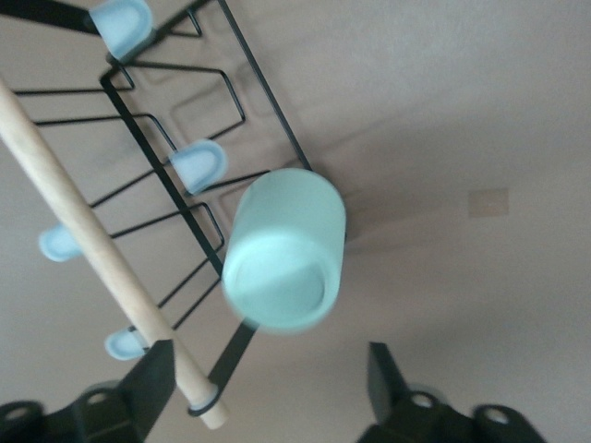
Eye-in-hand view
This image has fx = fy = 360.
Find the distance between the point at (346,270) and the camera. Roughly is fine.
Roughly 0.34 m.
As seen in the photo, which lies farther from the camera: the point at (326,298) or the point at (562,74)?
The point at (562,74) is more distant.
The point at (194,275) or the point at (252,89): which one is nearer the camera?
Should be the point at (252,89).
